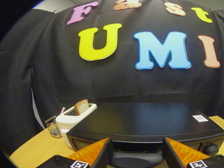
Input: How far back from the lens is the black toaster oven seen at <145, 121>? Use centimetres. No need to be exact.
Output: about 21 centimetres
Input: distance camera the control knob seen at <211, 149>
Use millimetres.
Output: about 81 millimetres
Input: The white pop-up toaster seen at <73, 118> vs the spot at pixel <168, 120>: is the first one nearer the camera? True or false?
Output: false
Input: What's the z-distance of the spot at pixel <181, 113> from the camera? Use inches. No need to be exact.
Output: about 9 inches
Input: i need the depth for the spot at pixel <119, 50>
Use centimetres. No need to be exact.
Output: about 60 centimetres
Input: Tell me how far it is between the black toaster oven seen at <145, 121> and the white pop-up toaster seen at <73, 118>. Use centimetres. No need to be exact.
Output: about 24 centimetres
